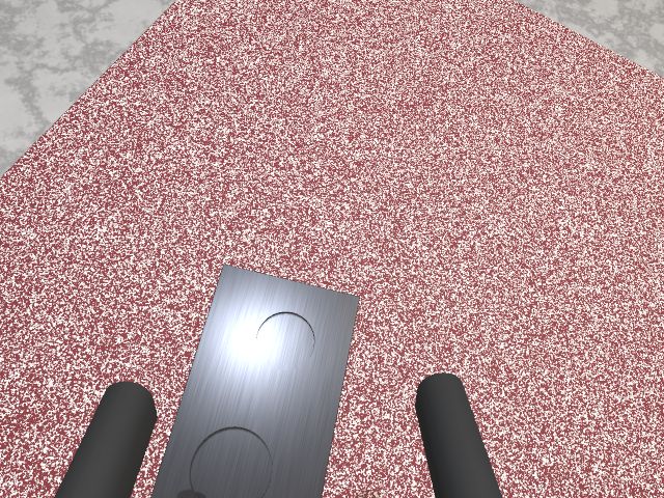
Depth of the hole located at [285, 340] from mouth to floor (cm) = 0.4
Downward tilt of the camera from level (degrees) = 68
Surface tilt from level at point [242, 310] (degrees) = 0
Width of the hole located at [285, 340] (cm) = 3.6
